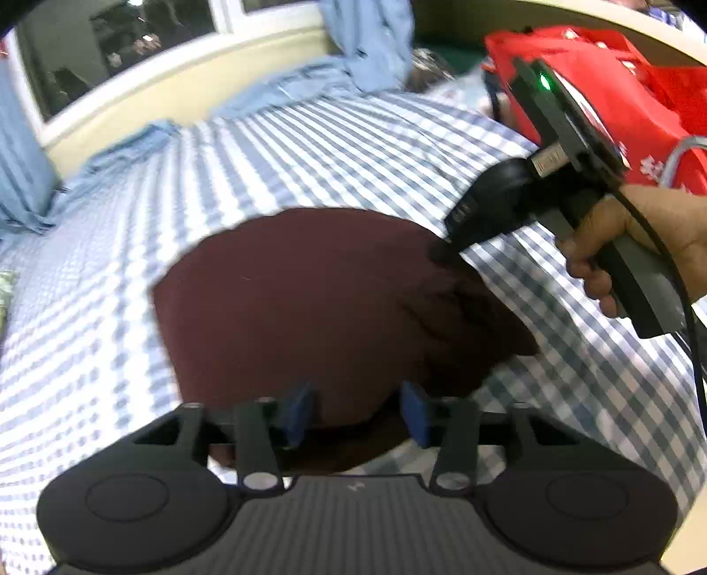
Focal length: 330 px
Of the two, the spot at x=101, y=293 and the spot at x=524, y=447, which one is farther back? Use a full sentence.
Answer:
Comparing the spot at x=101, y=293 with the spot at x=524, y=447, the object at greater depth is the spot at x=101, y=293.
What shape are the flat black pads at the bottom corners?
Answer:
Round, like discs
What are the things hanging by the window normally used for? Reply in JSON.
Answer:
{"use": "covering the window to block light and give privacy"}
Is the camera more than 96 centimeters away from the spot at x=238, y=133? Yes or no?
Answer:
no
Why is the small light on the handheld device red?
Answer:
The small light on the handheld device is green, not red.
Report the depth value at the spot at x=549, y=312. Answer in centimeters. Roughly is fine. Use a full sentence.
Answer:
The range from the camera to the spot at x=549, y=312 is 31 centimeters.
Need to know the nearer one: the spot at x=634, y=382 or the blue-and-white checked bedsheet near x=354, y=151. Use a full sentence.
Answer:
Looking at the spot at x=634, y=382 and the blue-and-white checked bedsheet near x=354, y=151, what sits nearer the lens is the spot at x=634, y=382.
